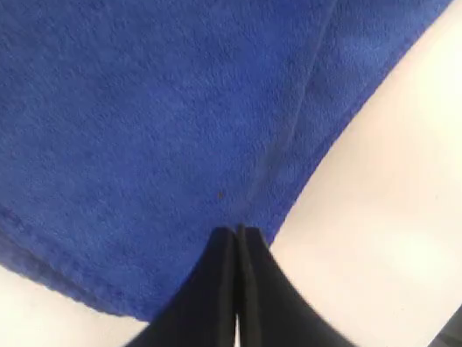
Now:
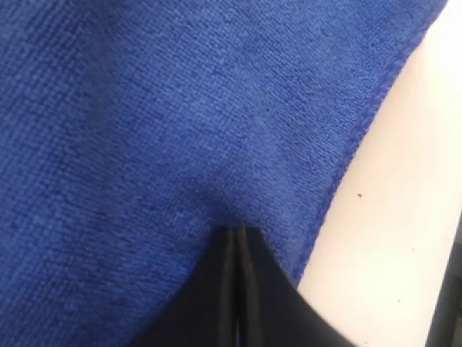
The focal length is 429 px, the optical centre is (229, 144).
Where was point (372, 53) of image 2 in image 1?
out of view
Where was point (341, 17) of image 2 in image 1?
out of view
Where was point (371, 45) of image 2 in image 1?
out of view
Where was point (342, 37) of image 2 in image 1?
out of view
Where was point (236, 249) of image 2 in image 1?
on the gripper
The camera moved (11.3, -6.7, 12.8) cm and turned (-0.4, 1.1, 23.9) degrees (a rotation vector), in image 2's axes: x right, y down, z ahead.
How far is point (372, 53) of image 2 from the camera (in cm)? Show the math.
Match in image 1: out of view, so can't triangulate
Depth by eye ≈ 14.5 cm
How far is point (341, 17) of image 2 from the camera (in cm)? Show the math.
Match in image 1: out of view, so can't triangulate
Depth by eye ≈ 13.8 cm
